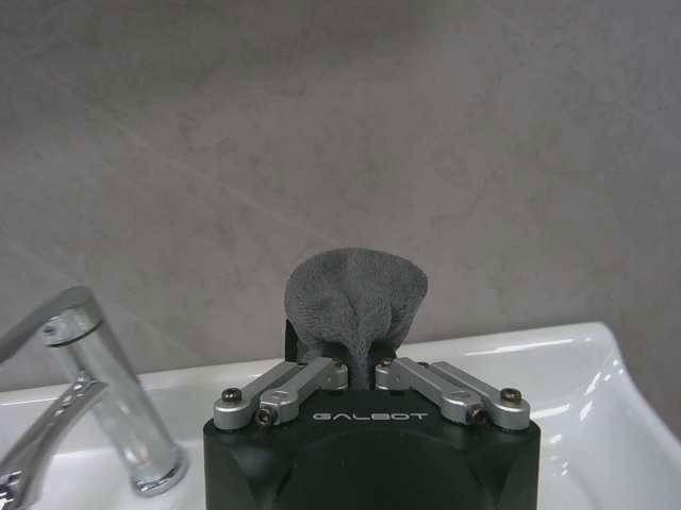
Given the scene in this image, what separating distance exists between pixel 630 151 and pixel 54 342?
40.9 cm

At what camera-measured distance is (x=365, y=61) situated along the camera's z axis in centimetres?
27.7

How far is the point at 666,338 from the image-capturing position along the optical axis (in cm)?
32.7

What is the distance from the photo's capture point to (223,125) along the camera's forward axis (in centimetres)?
30.1

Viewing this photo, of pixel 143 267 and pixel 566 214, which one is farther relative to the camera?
pixel 143 267

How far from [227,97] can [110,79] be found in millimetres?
87

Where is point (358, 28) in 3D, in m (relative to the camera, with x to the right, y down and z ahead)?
(0.015, -0.150, 0.270)

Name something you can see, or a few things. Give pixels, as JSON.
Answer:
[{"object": "towel", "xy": [356, 292]}]

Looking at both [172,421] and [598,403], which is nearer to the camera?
[598,403]

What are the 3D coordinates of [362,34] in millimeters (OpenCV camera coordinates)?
(18, -147, 271)

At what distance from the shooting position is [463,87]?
0.276m

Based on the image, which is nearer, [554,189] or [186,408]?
[554,189]

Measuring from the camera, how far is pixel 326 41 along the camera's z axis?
0.274 meters

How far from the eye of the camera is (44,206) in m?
0.340

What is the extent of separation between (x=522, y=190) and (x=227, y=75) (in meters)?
0.225

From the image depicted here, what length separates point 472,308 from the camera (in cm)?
33.5

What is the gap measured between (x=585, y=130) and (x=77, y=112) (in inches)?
14.35

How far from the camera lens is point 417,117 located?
0.286 meters
